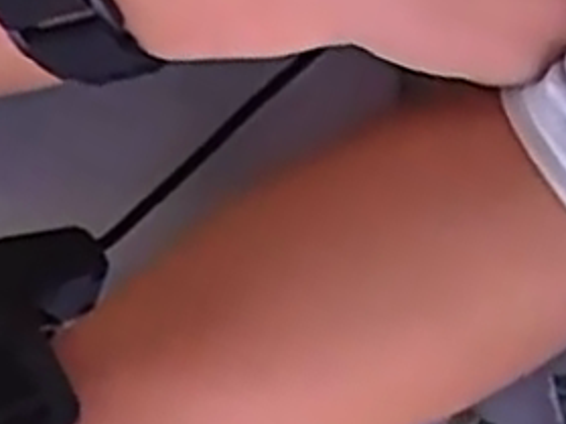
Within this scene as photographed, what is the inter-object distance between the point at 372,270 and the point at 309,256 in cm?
1.5

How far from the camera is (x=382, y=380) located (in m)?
0.302

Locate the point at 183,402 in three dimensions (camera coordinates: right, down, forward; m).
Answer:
(-0.022, 0.042, 0.290)

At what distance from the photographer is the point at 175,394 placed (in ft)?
0.952

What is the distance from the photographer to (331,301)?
0.299m

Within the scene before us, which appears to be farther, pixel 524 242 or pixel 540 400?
pixel 540 400

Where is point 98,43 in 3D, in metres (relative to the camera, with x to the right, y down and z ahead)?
(-0.040, -0.037, 0.290)

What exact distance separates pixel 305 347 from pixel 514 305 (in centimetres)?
5.1

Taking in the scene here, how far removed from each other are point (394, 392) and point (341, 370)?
15mm

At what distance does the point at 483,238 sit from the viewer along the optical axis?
30.5cm

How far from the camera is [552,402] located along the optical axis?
1.139 ft

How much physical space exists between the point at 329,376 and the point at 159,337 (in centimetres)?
3.9

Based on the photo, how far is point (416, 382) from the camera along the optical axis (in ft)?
1.001

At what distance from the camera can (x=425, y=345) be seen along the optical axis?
303 millimetres

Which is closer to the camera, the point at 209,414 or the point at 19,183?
the point at 209,414

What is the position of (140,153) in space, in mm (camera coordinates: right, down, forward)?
(-39, -16, 368)

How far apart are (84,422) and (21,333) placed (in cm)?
2.7

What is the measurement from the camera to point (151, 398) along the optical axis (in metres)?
0.289

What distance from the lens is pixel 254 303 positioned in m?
0.298

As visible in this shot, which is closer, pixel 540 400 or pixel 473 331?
pixel 473 331

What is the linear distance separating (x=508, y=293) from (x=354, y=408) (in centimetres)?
4.5
